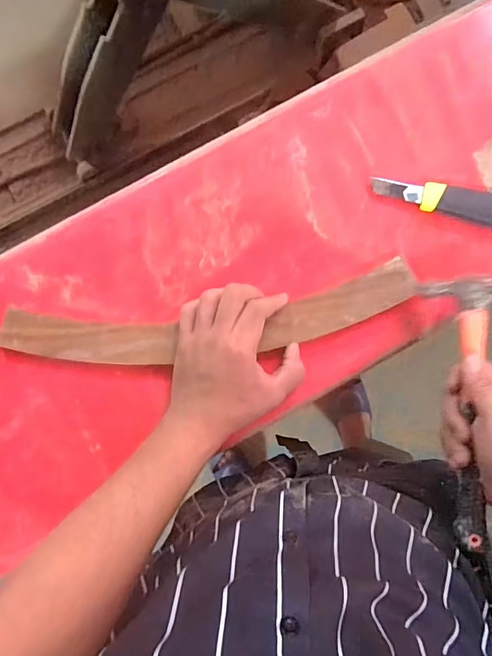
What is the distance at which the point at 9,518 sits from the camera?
0.502m

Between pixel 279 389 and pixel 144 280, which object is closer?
pixel 279 389

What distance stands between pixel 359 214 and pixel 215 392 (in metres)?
0.251

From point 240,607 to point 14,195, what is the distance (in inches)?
61.95

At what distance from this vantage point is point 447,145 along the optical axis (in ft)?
1.652

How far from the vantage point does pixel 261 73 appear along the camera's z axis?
1501mm

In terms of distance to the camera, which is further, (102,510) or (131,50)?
(131,50)

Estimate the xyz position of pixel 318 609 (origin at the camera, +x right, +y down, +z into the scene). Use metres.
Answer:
(0.046, 0.177, 0.281)

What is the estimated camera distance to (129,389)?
1.660 ft

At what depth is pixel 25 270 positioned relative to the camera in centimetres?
52.6

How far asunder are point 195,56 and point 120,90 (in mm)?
283

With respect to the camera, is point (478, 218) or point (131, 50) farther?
point (131, 50)

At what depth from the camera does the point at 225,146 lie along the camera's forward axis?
0.531 meters

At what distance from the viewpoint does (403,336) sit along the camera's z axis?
0.487 m

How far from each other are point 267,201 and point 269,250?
5.4cm

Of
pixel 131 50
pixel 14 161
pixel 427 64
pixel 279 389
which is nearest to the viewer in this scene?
pixel 279 389

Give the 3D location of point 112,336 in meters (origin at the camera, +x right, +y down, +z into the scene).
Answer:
(-0.137, 0.009, 0.494)

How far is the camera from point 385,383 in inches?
55.12

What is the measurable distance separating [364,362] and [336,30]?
125.0cm

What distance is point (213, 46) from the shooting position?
146.7cm

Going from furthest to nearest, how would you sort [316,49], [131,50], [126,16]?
1. [316,49]
2. [131,50]
3. [126,16]

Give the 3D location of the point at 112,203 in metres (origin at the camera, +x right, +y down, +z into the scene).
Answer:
(-0.146, -0.137, 0.531)

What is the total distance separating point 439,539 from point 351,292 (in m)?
0.261
